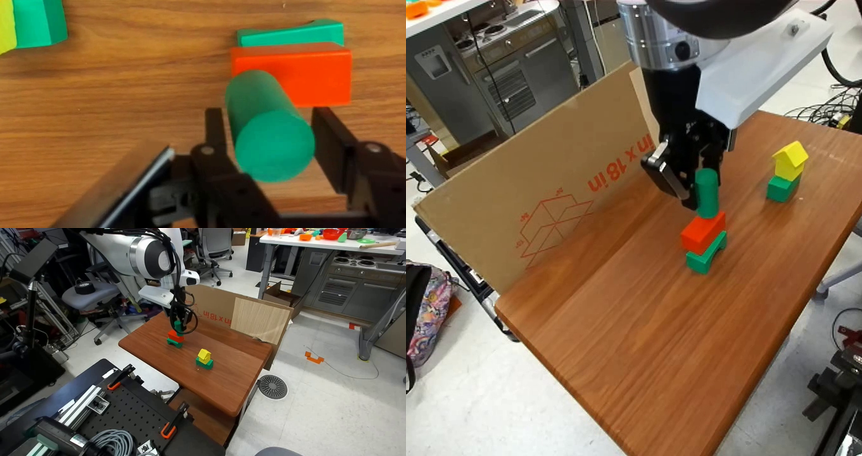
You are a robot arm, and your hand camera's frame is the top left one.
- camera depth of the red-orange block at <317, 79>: 18.7 centimeters.
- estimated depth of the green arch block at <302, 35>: 21.2 centimeters.
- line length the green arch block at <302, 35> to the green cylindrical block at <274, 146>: 9.5 centimeters.
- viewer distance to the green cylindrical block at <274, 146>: 14.3 centimeters.
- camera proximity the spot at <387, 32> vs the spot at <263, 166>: The spot at <263, 166>.
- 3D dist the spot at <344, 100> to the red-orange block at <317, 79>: 2.0 centimeters.
